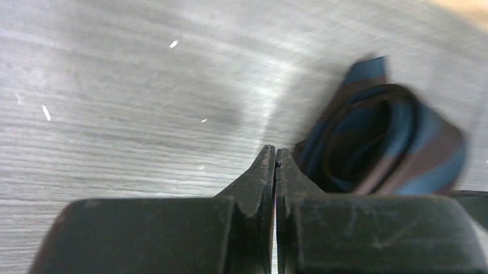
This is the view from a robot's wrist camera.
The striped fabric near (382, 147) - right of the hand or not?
yes
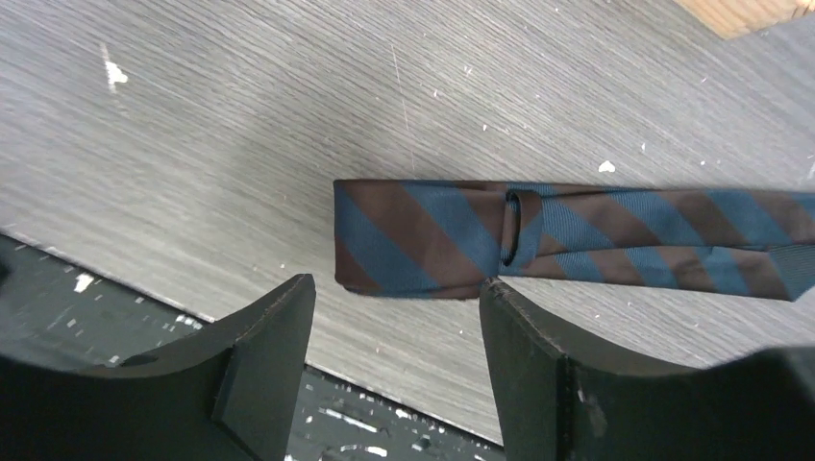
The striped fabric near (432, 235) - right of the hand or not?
yes
